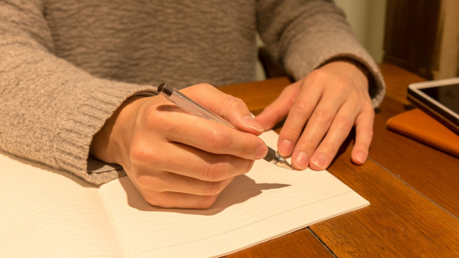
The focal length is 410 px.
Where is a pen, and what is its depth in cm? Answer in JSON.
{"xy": [212, 117], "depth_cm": 32.6}
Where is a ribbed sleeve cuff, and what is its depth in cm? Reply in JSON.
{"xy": [91, 125], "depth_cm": 35.5}
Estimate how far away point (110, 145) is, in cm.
37.3
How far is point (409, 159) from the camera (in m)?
0.40
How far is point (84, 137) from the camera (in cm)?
35.2
